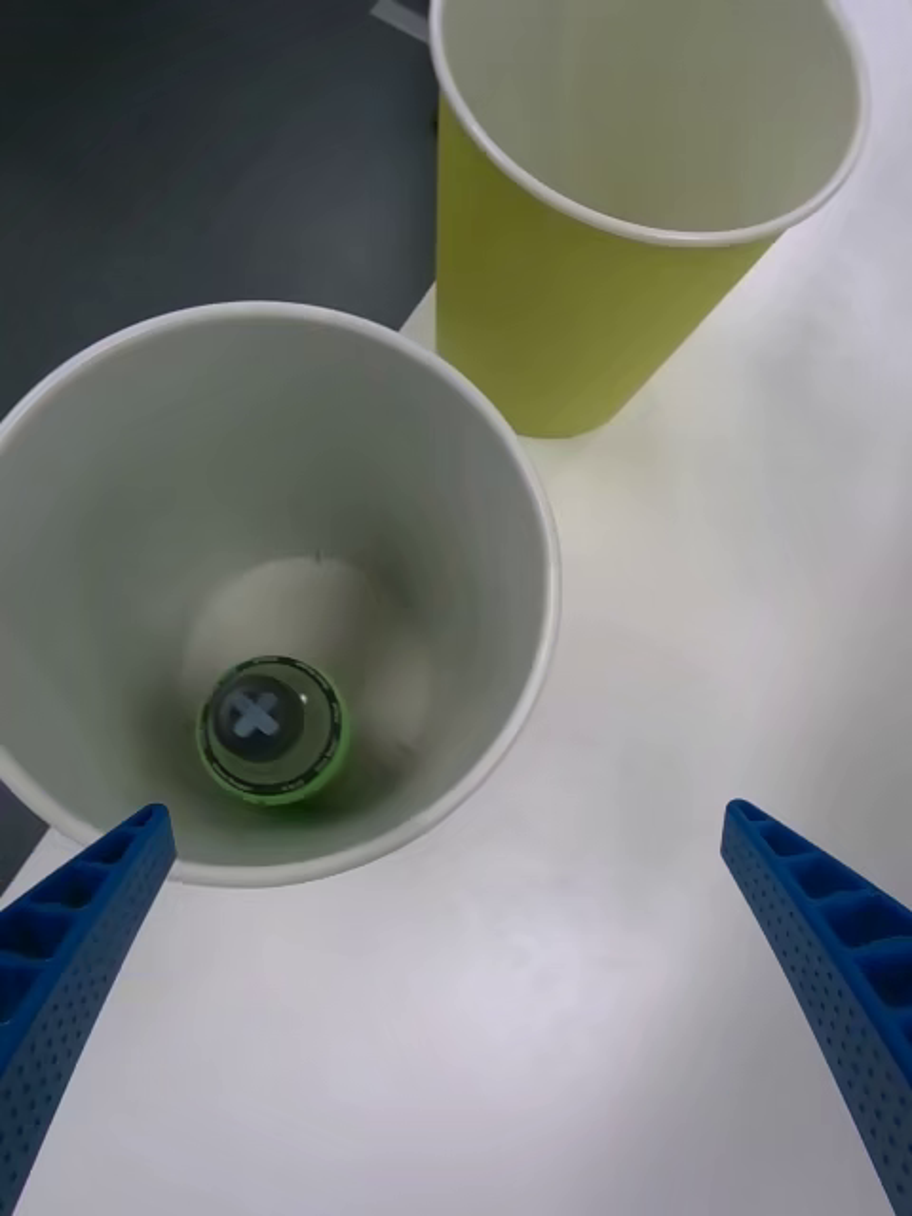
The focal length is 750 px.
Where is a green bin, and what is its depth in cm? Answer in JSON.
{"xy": [570, 287], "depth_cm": 35.8}
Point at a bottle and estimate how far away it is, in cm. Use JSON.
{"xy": [276, 730], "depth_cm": 29.7}
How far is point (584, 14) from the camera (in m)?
0.40
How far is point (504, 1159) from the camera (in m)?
0.42
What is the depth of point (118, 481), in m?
0.32
